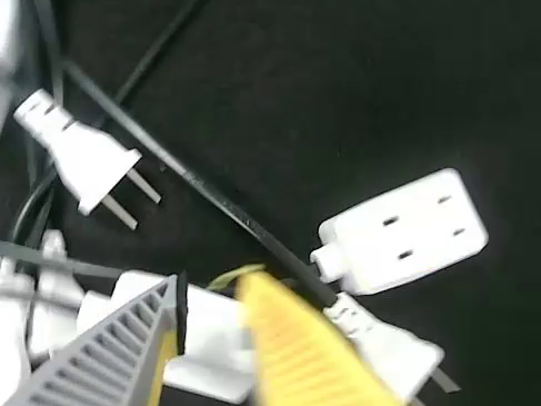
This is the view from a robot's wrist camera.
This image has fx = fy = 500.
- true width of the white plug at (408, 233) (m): 0.03
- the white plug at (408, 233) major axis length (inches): 2
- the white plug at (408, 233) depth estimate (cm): 16
